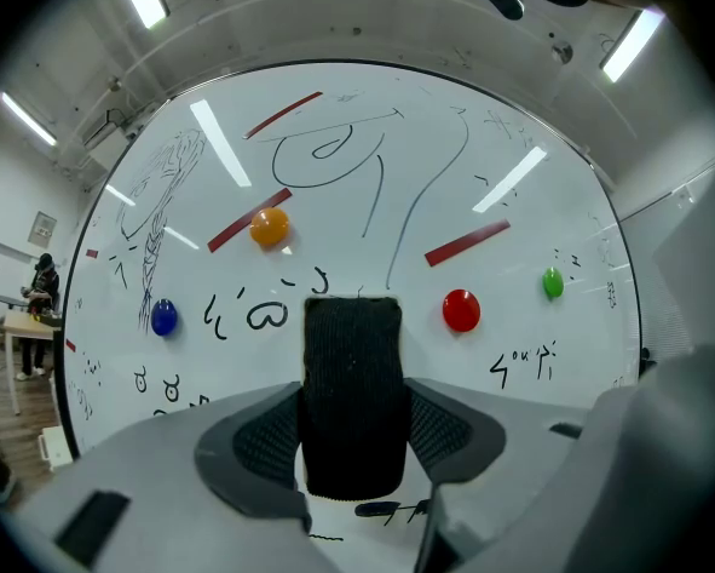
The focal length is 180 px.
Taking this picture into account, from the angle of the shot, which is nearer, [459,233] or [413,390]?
[413,390]

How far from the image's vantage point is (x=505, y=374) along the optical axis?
0.114m

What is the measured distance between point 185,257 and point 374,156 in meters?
0.189

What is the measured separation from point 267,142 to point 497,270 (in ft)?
0.822

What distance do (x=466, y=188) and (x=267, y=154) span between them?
19.4 centimetres

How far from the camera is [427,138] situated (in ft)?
0.541

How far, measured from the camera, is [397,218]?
0.136m

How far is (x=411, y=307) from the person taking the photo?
121mm

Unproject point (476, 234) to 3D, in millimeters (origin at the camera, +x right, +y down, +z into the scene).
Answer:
(101, -45, 139)

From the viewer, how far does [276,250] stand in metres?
0.124

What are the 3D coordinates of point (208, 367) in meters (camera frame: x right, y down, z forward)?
(-0.107, 0.058, 0.101)

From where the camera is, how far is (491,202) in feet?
0.493

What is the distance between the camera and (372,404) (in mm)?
97

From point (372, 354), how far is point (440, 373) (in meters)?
0.052

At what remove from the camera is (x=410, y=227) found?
135 mm

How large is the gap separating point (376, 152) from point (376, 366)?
183 mm

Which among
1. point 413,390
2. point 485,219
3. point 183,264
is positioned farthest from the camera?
point 485,219

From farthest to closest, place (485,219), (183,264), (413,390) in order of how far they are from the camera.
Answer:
(485,219) > (183,264) > (413,390)

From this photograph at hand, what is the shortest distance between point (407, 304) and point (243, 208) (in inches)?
5.87

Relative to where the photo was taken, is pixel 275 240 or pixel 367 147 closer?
pixel 275 240

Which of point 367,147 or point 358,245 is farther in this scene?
point 367,147

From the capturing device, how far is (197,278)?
115 millimetres

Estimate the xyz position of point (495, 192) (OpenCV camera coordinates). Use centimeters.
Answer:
(14.4, -9.9, 15.5)
